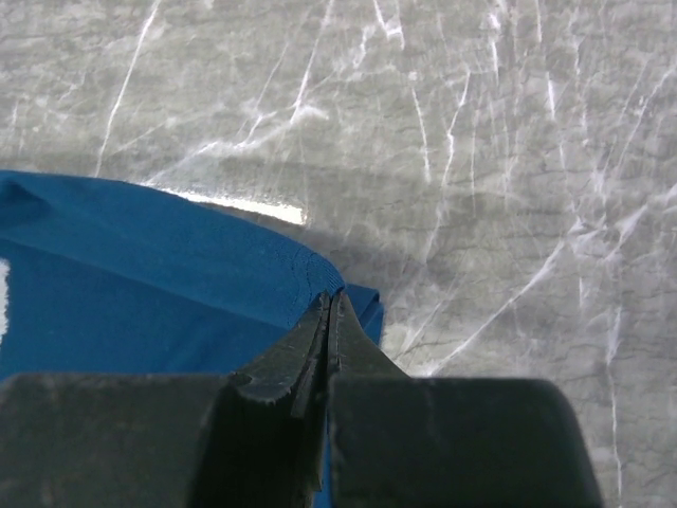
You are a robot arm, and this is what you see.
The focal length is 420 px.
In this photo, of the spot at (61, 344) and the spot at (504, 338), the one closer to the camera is the spot at (504, 338).
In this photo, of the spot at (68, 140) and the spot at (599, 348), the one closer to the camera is the spot at (599, 348).
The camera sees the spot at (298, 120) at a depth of 25.4 centimetres.
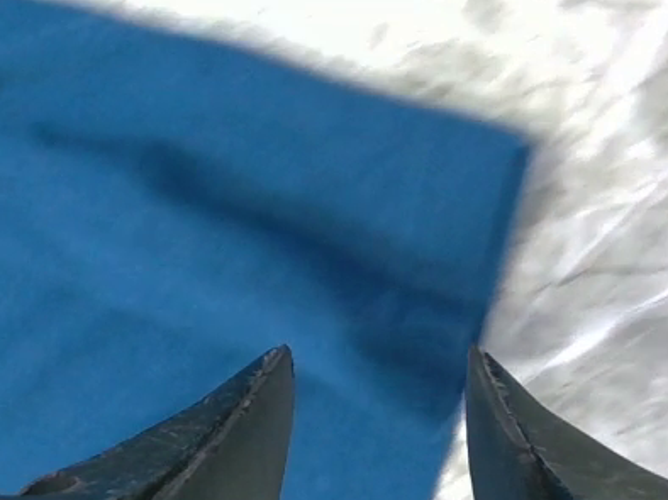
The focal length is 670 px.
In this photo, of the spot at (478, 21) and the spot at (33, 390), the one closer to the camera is the spot at (478, 21).
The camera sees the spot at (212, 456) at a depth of 8.9 centimetres.
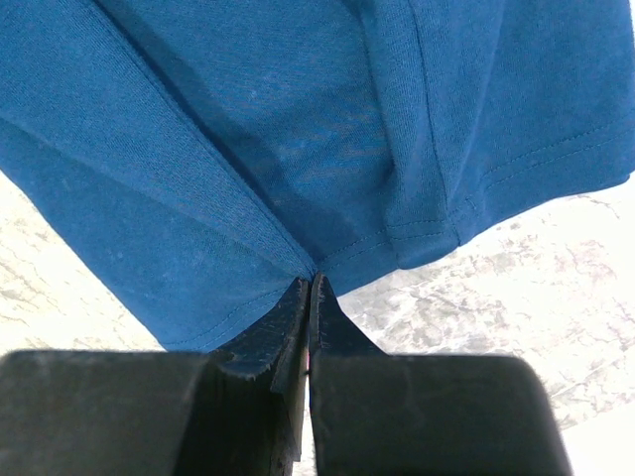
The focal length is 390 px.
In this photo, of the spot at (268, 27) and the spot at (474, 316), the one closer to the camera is the spot at (268, 27).
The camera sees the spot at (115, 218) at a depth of 15.3 centimetres.
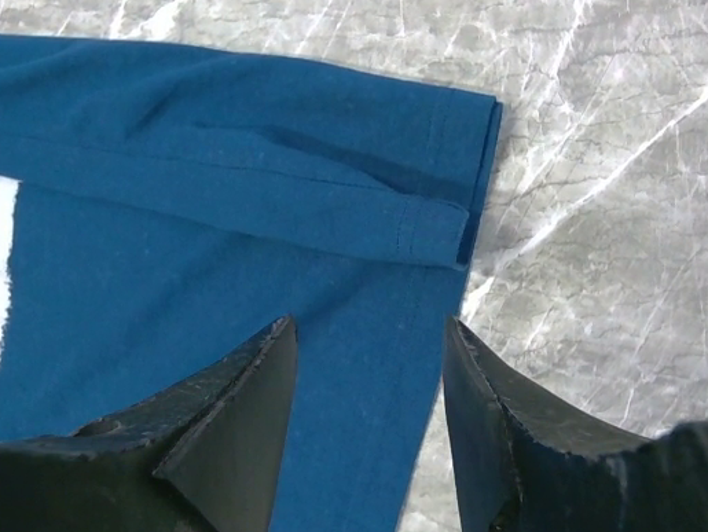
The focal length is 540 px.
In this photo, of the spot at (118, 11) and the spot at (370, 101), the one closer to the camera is the spot at (370, 101).
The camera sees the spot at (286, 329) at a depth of 13.6 centimetres.
